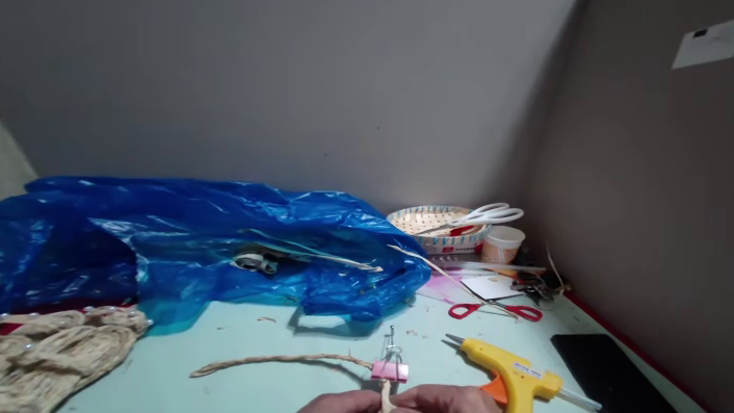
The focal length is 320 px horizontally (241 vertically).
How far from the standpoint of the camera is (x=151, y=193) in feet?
1.52

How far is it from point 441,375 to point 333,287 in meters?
0.18

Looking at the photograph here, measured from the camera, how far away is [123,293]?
0.44 metres

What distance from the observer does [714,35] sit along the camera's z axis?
270mm

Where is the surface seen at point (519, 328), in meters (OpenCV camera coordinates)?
(0.188, 0.201, 0.359)

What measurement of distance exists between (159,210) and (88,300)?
169 millimetres

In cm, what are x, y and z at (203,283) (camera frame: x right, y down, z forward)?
(-19.5, 12.7, 42.0)

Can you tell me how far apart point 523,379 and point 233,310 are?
347mm

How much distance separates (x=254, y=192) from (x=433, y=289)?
0.996ft

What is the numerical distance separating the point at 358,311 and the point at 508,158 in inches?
18.08

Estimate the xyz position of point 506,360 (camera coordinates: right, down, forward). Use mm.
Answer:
(139, 206, 289)

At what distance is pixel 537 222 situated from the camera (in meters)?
0.54

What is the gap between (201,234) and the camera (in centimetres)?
48.6

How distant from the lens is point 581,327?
0.35 m

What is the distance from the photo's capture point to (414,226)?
0.58m

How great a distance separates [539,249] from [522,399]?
0.34 m

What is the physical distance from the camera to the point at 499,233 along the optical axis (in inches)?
20.71

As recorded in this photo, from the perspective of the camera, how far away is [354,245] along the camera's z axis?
518mm
